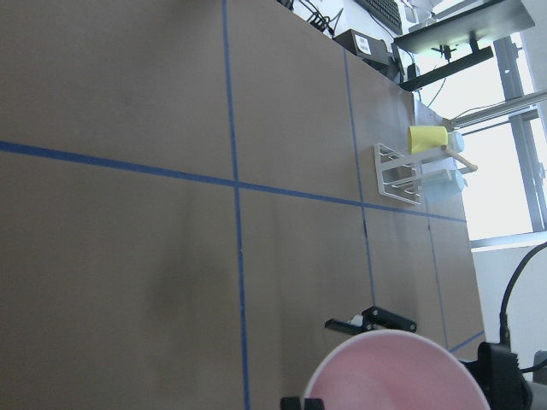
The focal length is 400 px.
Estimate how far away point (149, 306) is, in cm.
46.6
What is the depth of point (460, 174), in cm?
96.8
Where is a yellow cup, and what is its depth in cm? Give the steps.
Location: (424, 137)
Endpoints: (408, 139), (447, 139)
Apparent size = 447 - 408 = 39 px
Actual size ≈ 8.8 cm
Depth = focal length · actual size / apparent size = 400 · 8.8 / 39 = 90.3 cm
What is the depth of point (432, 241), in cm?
120.3
